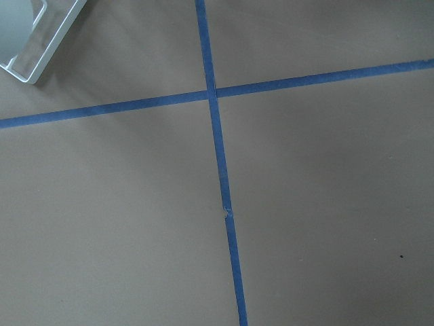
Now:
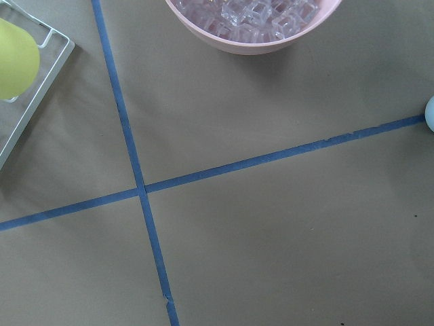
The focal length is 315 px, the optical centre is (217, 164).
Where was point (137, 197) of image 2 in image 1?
[207, 100]
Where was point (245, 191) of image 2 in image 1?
[325, 108]
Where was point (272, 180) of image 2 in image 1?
[358, 99]
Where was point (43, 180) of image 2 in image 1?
[103, 69]
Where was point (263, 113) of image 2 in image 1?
[360, 20]
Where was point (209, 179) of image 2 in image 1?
[288, 90]
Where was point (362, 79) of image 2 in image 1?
out of view
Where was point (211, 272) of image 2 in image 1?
[277, 190]
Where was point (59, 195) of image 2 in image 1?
[120, 88]
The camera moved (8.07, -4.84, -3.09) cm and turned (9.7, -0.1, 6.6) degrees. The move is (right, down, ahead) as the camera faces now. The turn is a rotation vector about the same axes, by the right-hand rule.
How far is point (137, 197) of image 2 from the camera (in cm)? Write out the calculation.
In image 1: (207, 100)
Lens distortion: small
With the camera's turn undone = (207, 100) rotated by (-9.7, 0.1, -6.6) degrees = (204, 156)
Parallax in x = 204 - 137 = 67 px
Pixels from centre = 204 - 217 = -13 px
Depth = (focal length * move right - pixels from centre * move ahead) / parallax = (315 * 8.07 - (-13) * (-3.09)) / 67 = (2542.05 - 40.17) / 67 = 2501.88 / 67 = 37.3 cm
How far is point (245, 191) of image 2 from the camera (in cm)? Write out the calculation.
In image 1: (325, 108)
Lens distortion: small
With the camera's turn undone = (325, 108) rotated by (-9.7, 0.1, -6.6) degrees = (320, 150)
Parallax in x = 320 - 245 = 75 px
Pixels from centre = 320 - 217 = 103 px
Depth = (focal length * move right - pixels from centre * move ahead) / parallax = (315 * 8.07 - 103 * (-3.09)) / 75 = (2542.05 - (-318.27)) / 75 = 2860.32 / 75 = 38.1 cm
